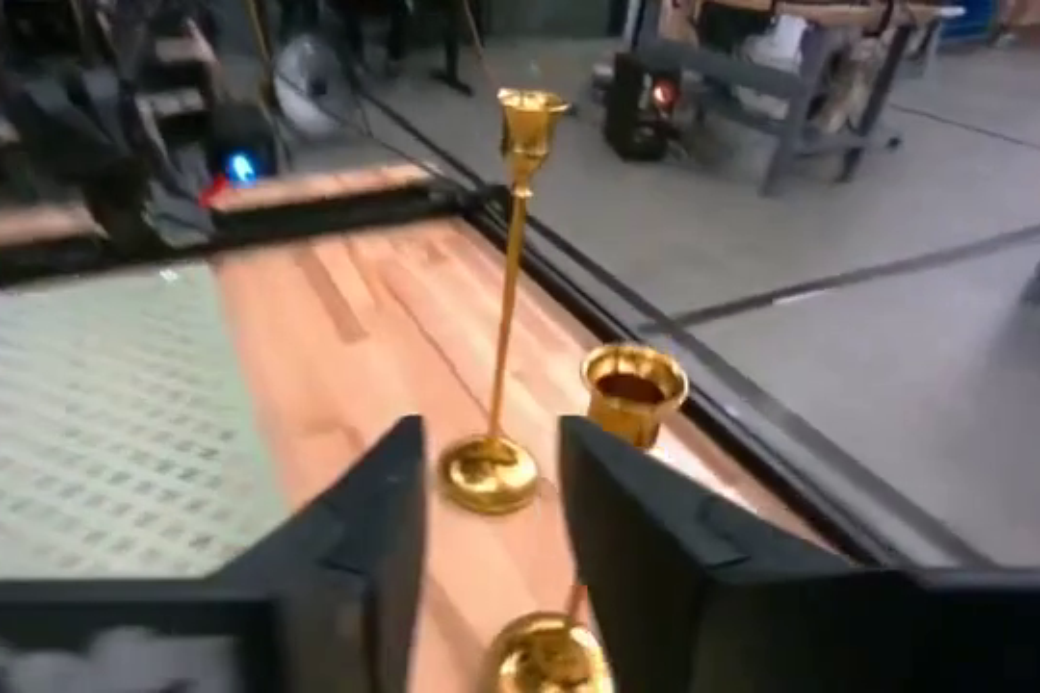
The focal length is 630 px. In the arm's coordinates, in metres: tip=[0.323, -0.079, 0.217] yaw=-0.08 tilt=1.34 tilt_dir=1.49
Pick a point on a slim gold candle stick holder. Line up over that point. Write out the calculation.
Slim gold candle stick holder: pixel (484, 470)
Going straight down, the gripper lands: below the image
Gap right in the image ≈ 0.018 m
Gap up in the image ≈ 0.211 m
Image right, in the arm's axes = (cos(yaw), sin(yaw)) = (cos(-0.08), sin(-0.08)) = (0.997, -0.080)
Image up, in the arm's axes = (-sin(yaw), cos(yaw)) = (0.080, 0.997)
Move = gap right * image right + gap up * image up = 0.018 * (0.997, -0.080) + 0.211 * (0.080, 0.997) = (0.035, 0.209) m
Goal = tip + move = (0.323, -0.079) + (0.035, 0.209) = (0.358, 0.130) m
Distance to move = sqrt(0.035^2 + 0.209^2) = 0.212 m
Lined up before moving (within 0.02 m)? 0.212 >= 0.02, so no
